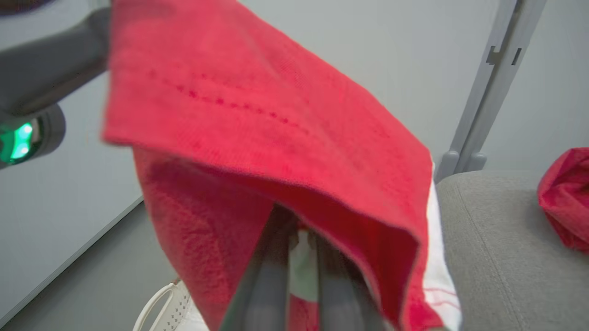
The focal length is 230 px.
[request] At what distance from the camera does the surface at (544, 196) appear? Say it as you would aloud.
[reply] Twenty-four centimetres
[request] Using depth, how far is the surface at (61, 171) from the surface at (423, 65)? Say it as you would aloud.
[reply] Ninety centimetres
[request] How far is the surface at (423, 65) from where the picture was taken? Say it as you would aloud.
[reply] Fifty-three centimetres
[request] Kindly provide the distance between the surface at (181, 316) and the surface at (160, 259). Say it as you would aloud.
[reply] Twenty-six centimetres
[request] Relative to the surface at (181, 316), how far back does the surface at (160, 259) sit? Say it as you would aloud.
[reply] Twenty centimetres
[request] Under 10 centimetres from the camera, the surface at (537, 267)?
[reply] No
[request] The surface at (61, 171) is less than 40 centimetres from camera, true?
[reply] No
